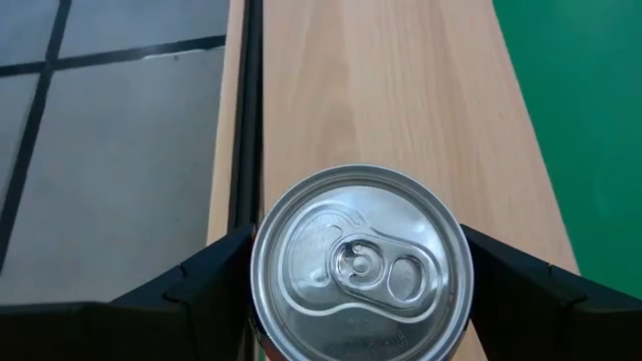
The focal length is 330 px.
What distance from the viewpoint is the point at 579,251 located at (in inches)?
9.78

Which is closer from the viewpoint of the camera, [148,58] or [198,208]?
[198,208]

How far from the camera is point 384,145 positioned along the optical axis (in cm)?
23.6

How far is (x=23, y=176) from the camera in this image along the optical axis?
1515mm

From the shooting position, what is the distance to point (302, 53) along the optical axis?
0.281m

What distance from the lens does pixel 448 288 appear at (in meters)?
0.086

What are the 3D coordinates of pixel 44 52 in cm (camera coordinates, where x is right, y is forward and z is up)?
(-155.9, 179.2, 73.1)

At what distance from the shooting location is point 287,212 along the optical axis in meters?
0.091

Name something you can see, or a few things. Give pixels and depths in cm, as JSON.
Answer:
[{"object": "cola can", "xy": [362, 263], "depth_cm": 8.7}]

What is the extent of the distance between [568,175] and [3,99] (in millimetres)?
2423

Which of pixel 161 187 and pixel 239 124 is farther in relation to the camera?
pixel 161 187

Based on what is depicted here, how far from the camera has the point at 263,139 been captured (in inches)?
10.51

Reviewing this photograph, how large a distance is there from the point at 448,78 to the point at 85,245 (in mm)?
1583

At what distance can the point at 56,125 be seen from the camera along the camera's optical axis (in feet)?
5.306

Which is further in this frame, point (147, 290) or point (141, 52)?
point (141, 52)

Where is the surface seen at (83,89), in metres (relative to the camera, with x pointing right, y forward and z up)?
(-1.251, 1.671, 0.489)

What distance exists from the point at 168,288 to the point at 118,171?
1.646m

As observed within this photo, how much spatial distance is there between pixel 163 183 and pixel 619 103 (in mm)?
1458
